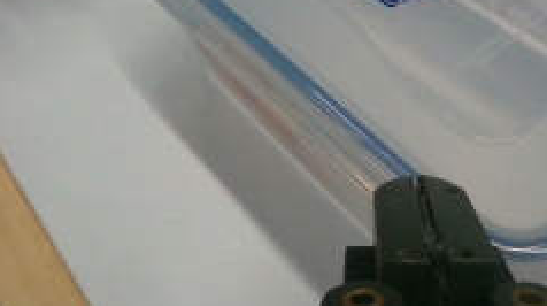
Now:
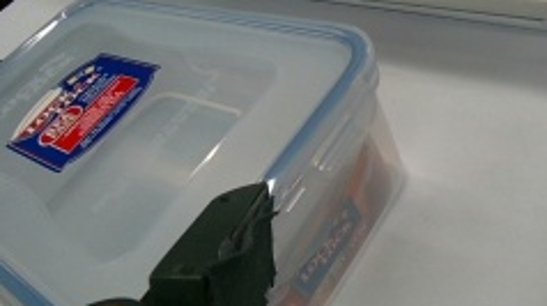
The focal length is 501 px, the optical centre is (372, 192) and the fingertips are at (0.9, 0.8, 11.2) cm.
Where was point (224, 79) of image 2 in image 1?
out of view
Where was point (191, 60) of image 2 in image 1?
out of view
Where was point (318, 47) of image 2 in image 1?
out of view
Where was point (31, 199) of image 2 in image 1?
[352, 27]
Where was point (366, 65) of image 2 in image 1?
out of view
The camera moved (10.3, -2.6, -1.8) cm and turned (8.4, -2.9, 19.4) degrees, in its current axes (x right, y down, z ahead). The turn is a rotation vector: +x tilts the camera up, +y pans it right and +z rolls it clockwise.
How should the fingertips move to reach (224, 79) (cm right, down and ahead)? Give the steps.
Match in image 1: out of view, so can't triangulate
Estimated depth ≈ 17.2 cm
Right of the camera = (x - centre x) · depth / focal length = (224 - 372) · 17.2 / 501 = -5.1 cm
Down from the camera = (y - centre y) · depth / focal length = (79 - 192) · 17.2 / 501 = -3.9 cm
From the fingertips = (right, down, depth) - fingertips = (-5.1, -3.9, 17.2) - (0.9, 0.8, 11.2) = (-6.0, -4.7, 6.0) cm
Between the fingers? no
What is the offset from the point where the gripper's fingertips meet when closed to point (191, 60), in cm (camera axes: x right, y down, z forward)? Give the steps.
Match in image 1: out of view, so can't triangulate
Estimated depth ≈ 18.4 cm
Right of the camera = (x - centre x) · depth / focal length = (191 - 372) · 18.4 / 501 = -6.6 cm
Down from the camera = (y - centre y) · depth / focal length = (60 - 192) · 18.4 / 501 = -4.8 cm
From the fingertips = (right, down, depth) - fingertips = (-6.6, -4.8, 18.4) - (0.9, 0.8, 11.2) = (-7.5, -5.6, 7.2) cm
Between the fingers? no
